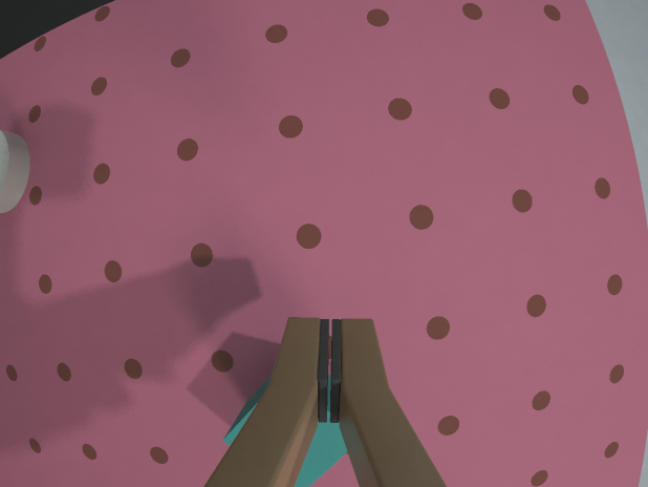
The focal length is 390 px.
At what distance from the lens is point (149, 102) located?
7.21 inches

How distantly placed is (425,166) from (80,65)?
0.674ft

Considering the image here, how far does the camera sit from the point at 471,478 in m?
0.175

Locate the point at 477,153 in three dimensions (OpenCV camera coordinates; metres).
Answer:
(0.073, -0.043, 0.174)

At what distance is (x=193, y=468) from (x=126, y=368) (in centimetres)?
6.6

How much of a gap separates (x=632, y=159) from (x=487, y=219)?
0.104m

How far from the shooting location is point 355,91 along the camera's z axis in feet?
0.582

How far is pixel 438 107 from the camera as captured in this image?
0.575 feet

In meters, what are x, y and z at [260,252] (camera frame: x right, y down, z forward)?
(-0.029, 0.004, 0.180)

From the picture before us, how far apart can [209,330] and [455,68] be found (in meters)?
0.177

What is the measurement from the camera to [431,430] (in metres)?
0.176

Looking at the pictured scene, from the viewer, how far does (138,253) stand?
0.602 feet

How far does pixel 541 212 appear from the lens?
0.173 meters

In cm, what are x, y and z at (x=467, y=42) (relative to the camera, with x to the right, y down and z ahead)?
(7.3, -10.4, 17.4)

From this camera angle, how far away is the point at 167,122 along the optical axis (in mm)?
183

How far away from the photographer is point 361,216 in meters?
0.178
